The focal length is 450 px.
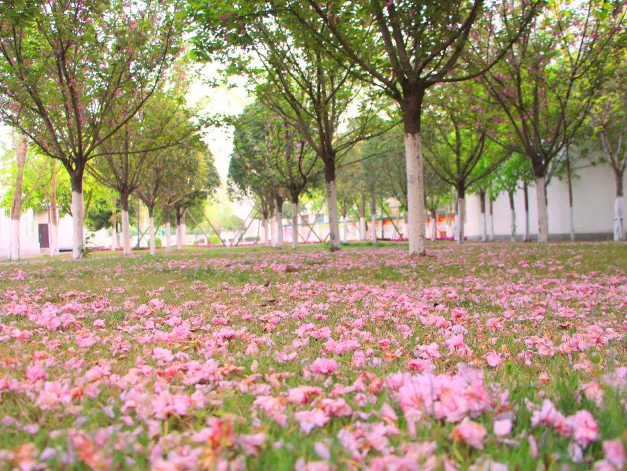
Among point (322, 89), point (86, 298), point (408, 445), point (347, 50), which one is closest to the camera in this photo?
point (408, 445)

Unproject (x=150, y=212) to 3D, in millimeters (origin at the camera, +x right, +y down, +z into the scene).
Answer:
(-9267, -1322, 25849)

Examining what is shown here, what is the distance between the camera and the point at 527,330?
3232mm

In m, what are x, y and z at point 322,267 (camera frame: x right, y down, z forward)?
(0.20, 0.66, 9.19)

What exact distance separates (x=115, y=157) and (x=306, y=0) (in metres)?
15.1

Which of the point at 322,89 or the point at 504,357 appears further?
the point at 322,89

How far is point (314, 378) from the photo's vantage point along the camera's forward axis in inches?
82.3

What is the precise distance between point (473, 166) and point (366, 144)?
1024 cm

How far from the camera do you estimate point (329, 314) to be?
3.96 m

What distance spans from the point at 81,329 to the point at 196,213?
46.1 meters

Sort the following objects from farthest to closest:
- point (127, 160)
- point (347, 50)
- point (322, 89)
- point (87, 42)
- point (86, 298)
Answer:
point (127, 160) → point (322, 89) → point (87, 42) → point (347, 50) → point (86, 298)

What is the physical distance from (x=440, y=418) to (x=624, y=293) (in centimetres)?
460

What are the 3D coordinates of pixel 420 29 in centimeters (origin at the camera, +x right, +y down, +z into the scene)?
(239, -457, 987)

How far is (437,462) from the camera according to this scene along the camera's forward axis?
118 cm

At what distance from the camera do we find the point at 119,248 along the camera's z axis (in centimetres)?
4227

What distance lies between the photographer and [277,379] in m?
2.06

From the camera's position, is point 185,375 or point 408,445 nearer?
point 408,445

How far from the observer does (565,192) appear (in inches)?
1063

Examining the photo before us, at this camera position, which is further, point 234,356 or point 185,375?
point 234,356

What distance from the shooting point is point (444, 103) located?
17.7m

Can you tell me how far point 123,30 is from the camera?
1344cm

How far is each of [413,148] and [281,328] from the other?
8462 millimetres

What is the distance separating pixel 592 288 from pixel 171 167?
23966 millimetres
